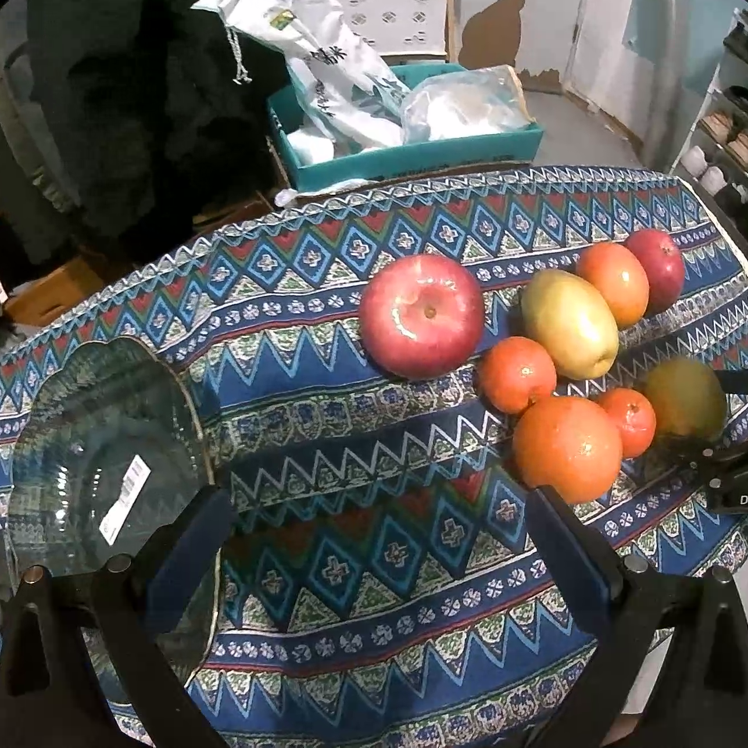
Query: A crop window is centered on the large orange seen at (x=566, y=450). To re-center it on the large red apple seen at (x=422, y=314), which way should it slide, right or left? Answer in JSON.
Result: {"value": "left"}
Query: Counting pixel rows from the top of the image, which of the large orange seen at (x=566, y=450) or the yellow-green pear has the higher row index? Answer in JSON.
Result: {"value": "the large orange"}
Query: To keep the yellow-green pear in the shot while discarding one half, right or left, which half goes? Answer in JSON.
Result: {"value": "left"}
